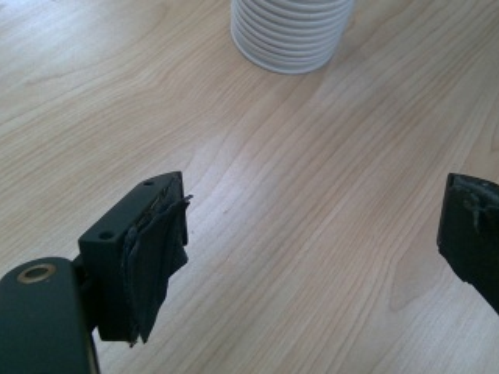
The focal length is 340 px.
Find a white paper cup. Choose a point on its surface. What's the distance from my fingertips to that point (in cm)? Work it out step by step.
Where the fingertips would meet: pixel (309, 193), depth ≈ 11.2 cm
White paper cup: pixel (287, 31), depth ≈ 18.5 cm
Ahead = object depth - fingertip depth = 18.5 - 11.2 = 7.3 cm
Right of the fingertips ≈ -0.5 cm
Down from the fingertips ≈ -8.7 cm
Straight-line distance = sqrt(ahead^2 + right^2 + down^2) = sqrt(7.3^2 + (-0.5)^2 + (-8.7)^2) = 11.4 cm
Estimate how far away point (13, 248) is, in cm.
15.2
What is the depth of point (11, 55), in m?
0.190
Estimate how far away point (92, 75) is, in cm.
19.3
